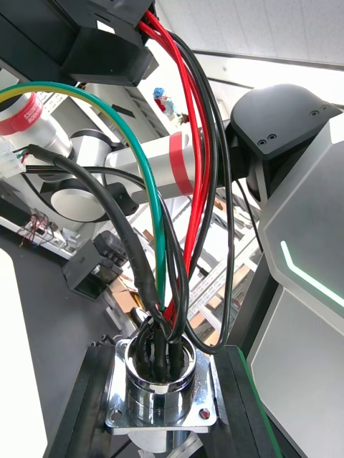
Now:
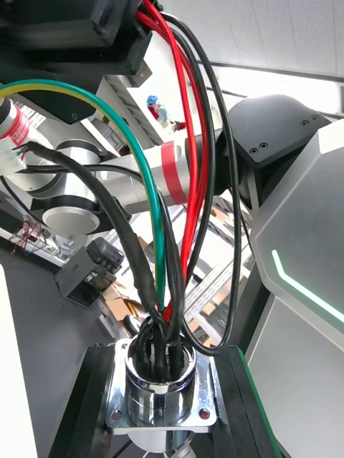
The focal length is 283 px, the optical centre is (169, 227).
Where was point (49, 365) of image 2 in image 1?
[57, 355]
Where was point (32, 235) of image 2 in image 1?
[40, 227]
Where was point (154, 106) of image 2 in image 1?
[160, 99]
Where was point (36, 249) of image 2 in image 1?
[43, 242]
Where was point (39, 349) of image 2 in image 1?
[47, 340]
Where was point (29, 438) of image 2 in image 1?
[39, 424]
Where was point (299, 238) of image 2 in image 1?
[308, 230]
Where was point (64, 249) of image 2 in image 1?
[71, 242]
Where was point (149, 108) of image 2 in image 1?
[155, 100]
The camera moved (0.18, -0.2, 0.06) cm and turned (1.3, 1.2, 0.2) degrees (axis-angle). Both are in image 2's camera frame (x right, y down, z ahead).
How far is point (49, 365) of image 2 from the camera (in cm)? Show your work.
Same point in image 1: (57, 355)
Lens distortion: small
Without the rotation = (57, 355) rotated by (-1.3, -1.2, -0.2) degrees = (49, 364)
Shift in y = 364 - 365 = -1 px, too small to triangulate
Depth by eye ≈ 176.1 cm
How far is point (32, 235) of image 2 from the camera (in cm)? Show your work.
Same point in image 1: (40, 227)
Lens distortion: small
Without the rotation = (40, 227) rotated by (-1.3, -1.2, -0.2) degrees = (33, 234)
Shift in x = 33 - 32 = 1 px, too small to triangulate
Depth by eye ≈ 269.0 cm
